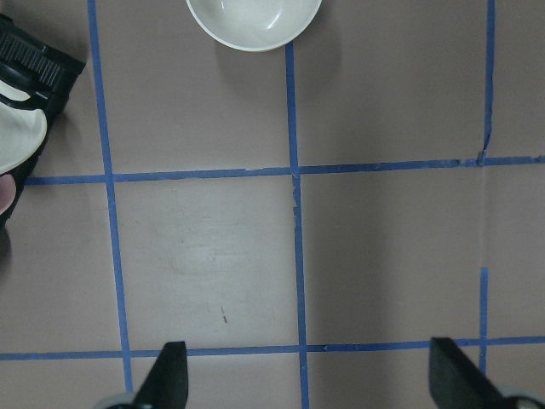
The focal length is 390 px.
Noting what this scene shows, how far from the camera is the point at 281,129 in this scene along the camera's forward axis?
49.5 cm

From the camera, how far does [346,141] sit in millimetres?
496

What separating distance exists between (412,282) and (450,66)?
0.27 metres

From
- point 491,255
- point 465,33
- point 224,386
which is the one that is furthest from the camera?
point 224,386

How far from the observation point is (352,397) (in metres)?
0.54

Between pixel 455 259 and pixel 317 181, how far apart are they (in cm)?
20.5

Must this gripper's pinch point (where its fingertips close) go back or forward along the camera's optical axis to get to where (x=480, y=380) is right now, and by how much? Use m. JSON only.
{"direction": "back", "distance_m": 0.046}

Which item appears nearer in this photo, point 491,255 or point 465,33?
point 465,33

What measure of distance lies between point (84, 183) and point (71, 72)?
0.450 ft

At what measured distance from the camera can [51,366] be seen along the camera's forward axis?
54.4 cm

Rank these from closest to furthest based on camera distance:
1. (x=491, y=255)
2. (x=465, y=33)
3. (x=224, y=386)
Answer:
(x=465, y=33), (x=491, y=255), (x=224, y=386)

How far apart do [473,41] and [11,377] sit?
752mm

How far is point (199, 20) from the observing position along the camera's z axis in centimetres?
41.4

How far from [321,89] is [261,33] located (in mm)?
97

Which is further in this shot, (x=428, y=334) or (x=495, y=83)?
(x=428, y=334)

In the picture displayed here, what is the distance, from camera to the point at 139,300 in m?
0.53

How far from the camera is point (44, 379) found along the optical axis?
54.7 centimetres

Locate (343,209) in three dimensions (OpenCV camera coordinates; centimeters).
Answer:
(8.8, 0.4, 50.7)

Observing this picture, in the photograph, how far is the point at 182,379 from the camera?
0.14m

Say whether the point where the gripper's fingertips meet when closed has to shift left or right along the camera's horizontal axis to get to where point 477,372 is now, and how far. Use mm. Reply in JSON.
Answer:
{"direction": "right", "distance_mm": 49}

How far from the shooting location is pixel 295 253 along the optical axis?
0.52m

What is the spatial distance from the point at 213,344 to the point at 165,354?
1.399ft

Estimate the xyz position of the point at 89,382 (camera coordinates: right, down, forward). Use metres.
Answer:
(-0.256, 0.244, 0.546)

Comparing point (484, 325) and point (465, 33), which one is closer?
point (465, 33)

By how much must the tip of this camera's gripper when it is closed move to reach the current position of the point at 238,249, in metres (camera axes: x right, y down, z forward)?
(-0.061, -0.001, 0.357)

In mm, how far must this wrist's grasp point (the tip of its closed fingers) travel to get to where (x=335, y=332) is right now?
392

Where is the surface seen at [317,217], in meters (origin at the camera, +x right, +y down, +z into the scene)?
(0.055, 0.015, 0.509)
